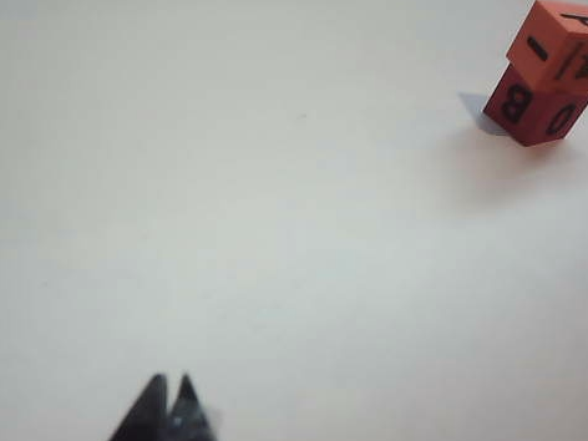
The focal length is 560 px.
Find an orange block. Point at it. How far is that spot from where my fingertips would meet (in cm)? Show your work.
Where the fingertips would meet: at (172, 397), depth ≈ 9.5 cm
Orange block: at (561, 51), depth ≈ 41.3 cm
Ahead = object depth - fingertip depth = 41.3 - 9.5 = 31.8 cm
Right of the fingertips ≈ 25.2 cm
Down from the fingertips ≈ -12.5 cm
Distance = √(ahead² + right² + down²) = √(31.8² + 25.2² + (-12.5)²) = 42.5 cm
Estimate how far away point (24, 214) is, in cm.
33.1
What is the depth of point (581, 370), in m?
0.311
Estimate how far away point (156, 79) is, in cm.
45.7
